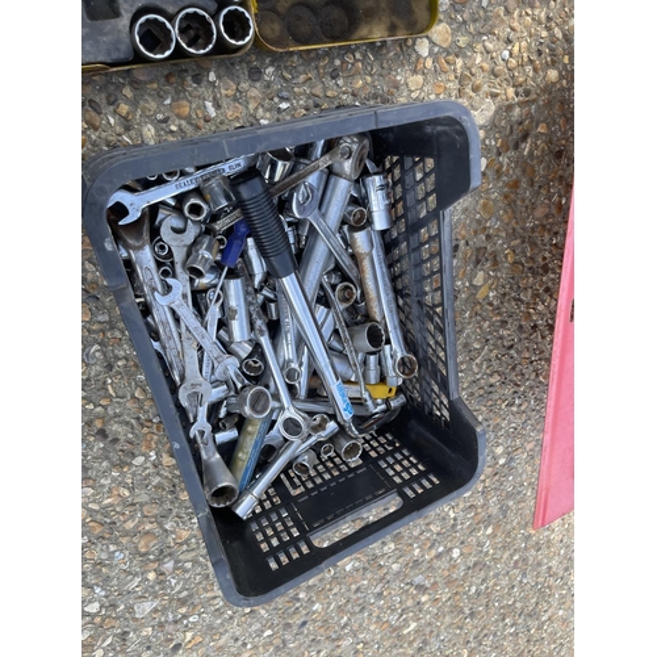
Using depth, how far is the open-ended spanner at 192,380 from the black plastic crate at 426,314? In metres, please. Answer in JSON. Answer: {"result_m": 0.268}
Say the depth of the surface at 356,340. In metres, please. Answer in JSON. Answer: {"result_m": 1.005}
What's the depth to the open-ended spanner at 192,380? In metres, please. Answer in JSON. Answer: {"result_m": 0.948}
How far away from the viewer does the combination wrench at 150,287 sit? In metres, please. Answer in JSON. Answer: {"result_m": 0.898}
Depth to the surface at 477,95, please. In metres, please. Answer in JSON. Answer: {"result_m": 1.050}
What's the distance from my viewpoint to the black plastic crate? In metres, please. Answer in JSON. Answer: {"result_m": 0.992}
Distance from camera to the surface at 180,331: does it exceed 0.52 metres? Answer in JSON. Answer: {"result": true}
